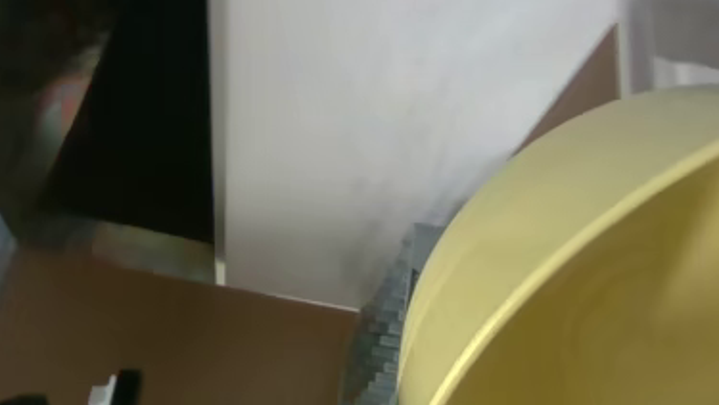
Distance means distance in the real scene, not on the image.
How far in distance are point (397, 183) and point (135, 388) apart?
1.396ft

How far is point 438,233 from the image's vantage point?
0.791 m

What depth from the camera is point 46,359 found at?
119.2 cm

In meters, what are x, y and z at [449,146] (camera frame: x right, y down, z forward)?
(0.116, -0.071, 0.790)

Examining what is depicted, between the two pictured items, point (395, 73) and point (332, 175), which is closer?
point (395, 73)

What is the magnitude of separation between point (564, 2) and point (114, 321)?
1034 mm

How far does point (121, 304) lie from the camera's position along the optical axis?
4.113 feet

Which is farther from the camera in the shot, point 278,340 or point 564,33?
point 278,340

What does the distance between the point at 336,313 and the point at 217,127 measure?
0.588 metres

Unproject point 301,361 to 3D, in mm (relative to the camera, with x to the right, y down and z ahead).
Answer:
(-113, 318, 1246)

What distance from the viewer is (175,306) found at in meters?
1.264

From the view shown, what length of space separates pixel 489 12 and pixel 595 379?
50.5 centimetres

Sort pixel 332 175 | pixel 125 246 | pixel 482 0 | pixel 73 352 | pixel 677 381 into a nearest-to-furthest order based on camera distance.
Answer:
pixel 677 381 → pixel 482 0 → pixel 332 175 → pixel 73 352 → pixel 125 246

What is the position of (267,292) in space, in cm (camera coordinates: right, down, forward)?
(-18.9, 18.8, 130.4)

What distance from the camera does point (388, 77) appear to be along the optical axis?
0.694 m

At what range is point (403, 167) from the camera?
2.773 feet

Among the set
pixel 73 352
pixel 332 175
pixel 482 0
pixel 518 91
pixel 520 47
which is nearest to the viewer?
pixel 482 0

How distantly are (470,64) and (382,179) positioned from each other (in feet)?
0.862

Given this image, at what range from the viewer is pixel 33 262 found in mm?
1273

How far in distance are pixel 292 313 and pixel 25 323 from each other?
506mm

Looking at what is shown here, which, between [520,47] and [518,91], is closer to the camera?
[520,47]

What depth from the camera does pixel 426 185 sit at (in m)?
0.876

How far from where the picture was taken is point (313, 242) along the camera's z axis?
1.087 metres
